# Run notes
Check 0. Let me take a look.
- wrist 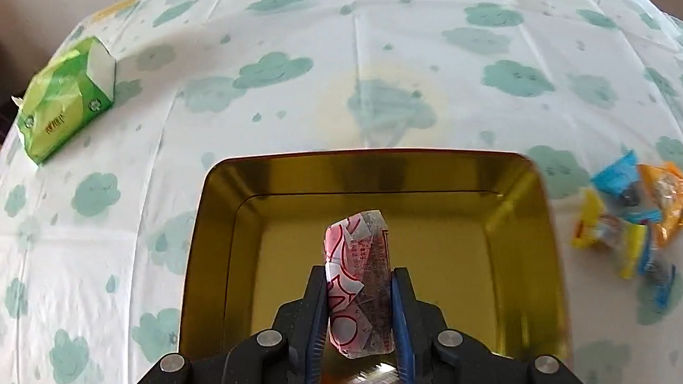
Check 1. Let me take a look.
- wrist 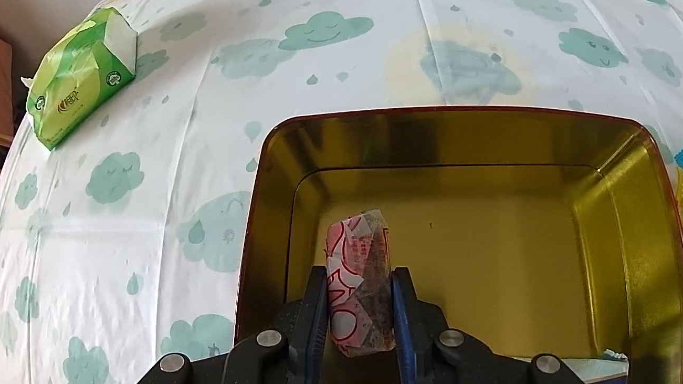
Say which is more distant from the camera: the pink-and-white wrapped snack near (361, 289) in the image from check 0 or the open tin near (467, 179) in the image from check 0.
open tin
